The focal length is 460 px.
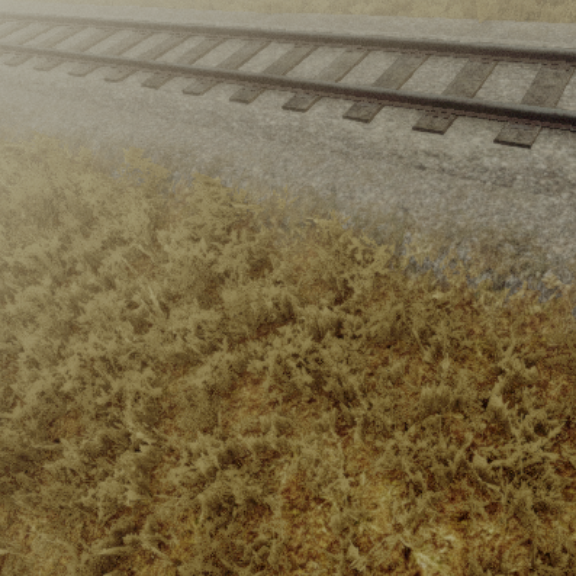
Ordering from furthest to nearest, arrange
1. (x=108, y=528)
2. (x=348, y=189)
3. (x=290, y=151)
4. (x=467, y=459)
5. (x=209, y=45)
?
1. (x=209, y=45)
2. (x=290, y=151)
3. (x=348, y=189)
4. (x=108, y=528)
5. (x=467, y=459)

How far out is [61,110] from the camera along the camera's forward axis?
30.9ft

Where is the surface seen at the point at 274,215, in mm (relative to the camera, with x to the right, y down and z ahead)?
(-133, -936, 6147)

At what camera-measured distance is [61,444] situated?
474cm

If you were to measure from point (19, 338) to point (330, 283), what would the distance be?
11.1 feet

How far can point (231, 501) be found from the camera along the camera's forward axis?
402 centimetres

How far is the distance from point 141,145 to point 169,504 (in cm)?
565

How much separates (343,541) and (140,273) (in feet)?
14.5

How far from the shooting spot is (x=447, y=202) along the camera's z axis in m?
5.12

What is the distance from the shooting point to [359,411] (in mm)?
4027

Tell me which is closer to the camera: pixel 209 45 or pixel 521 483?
pixel 521 483

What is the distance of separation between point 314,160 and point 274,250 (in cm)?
144

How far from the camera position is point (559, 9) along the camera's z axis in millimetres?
7814

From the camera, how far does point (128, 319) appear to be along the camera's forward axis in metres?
5.72

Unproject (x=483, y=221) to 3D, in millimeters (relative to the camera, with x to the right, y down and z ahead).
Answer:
(2121, -715, 4790)

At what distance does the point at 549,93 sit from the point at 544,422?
4.37 metres

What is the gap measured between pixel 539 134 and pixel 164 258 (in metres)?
4.96

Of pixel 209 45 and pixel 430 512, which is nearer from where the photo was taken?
pixel 430 512

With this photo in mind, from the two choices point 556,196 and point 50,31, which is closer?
point 556,196

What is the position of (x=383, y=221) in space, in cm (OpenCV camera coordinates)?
(113, -76, 527)

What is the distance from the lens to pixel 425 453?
12.1ft

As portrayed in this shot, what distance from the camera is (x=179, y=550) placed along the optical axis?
3.96 meters

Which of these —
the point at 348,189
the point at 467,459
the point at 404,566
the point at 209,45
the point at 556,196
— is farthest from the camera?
the point at 209,45
